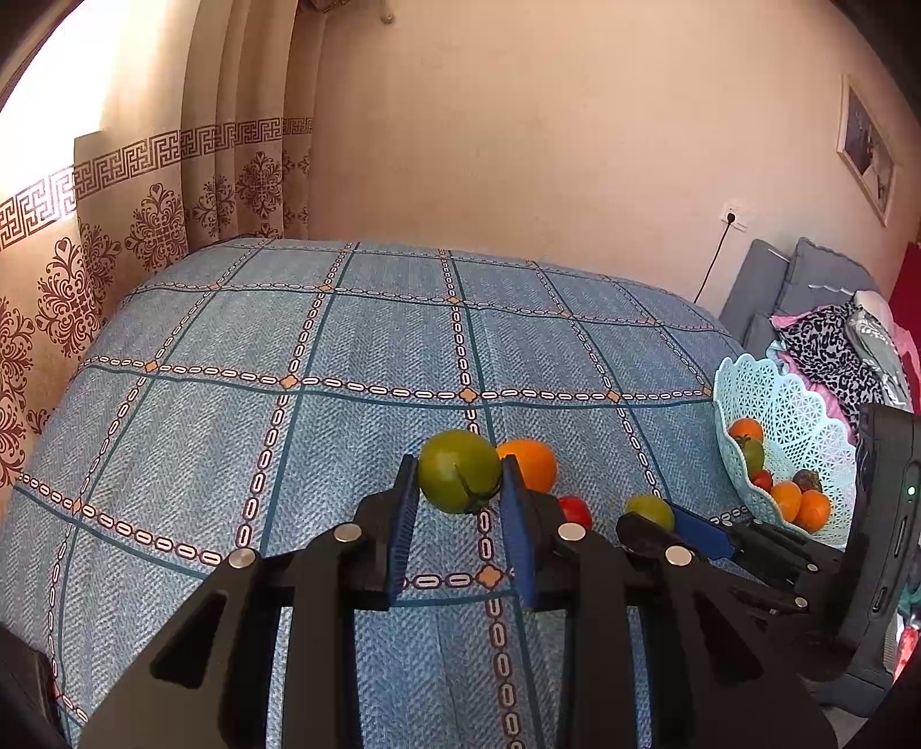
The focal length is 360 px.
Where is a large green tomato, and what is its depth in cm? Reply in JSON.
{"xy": [459, 466], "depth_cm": 11.3}
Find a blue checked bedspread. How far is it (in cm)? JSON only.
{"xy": [260, 388], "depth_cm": 22.1}
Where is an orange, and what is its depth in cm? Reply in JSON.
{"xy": [535, 458], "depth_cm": 18.8}
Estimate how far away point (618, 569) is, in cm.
6.5
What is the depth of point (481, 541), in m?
0.178
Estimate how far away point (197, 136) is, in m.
0.338
